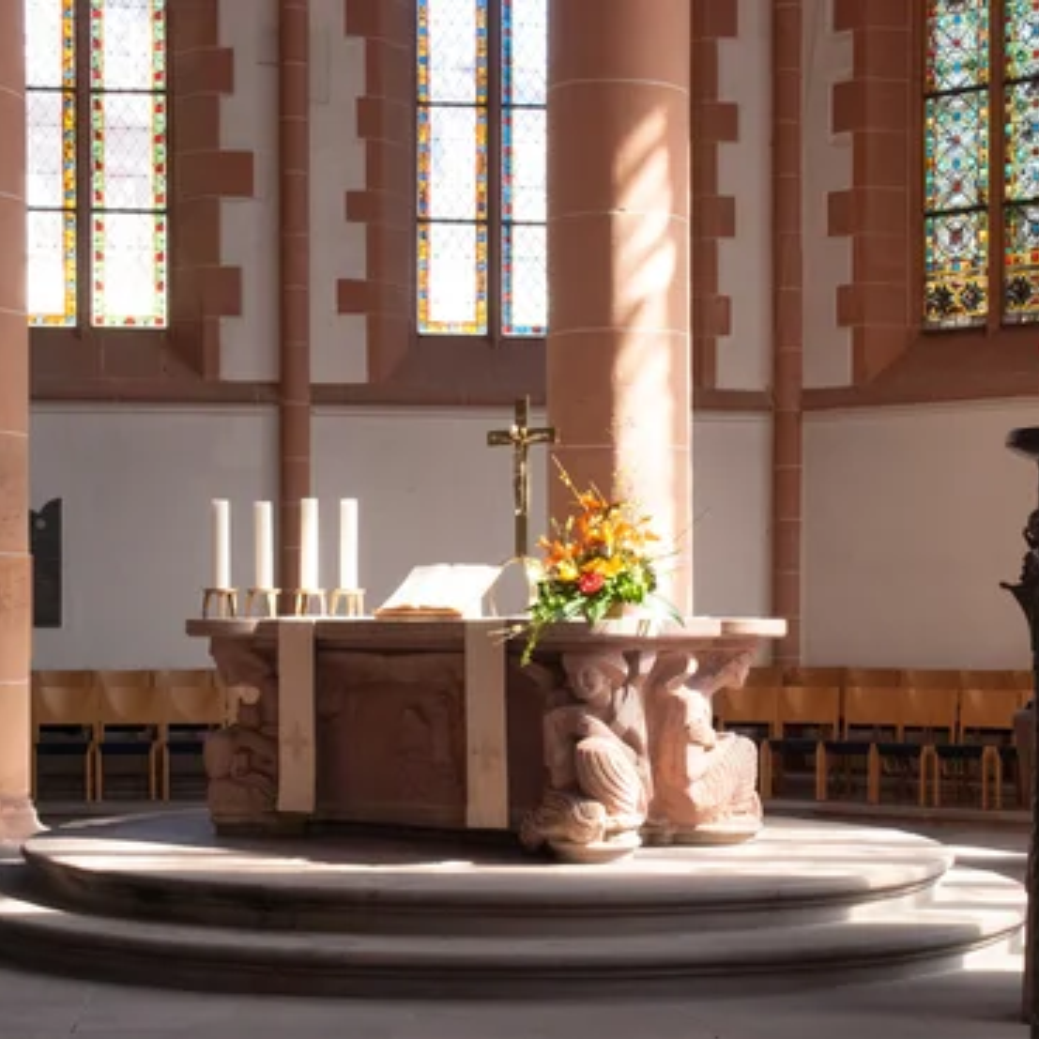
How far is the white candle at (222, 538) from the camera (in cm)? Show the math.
Edge pixels: (221, 498), (221, 589)
True size ≈ 38.9 cm
Size in pixels = 589 − 498 = 91 px
Focal length ≈ 2250 px
Distance from the camera = focal length × true size / size in pixels = 2250 × 38.9 / 91 = 961.8 cm
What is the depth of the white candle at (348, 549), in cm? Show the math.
Edge pixels: (349, 497), (348, 590)
True size ≈ 39.5 cm
Size in pixels = √((349 − 348)² + (590 − 497)²) = 93 px
Distance from the camera = focal length × true size / size in pixels = 2250 × 39.5 / 93 = 955.6 cm
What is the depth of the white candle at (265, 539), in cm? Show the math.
Edge pixels: (264, 500), (264, 589)
True size ≈ 37.3 cm
Size in pixels = 589 − 500 = 89 px
Distance from the camera = focal length × true size / size in pixels = 2250 × 37.3 / 89 = 943.0 cm
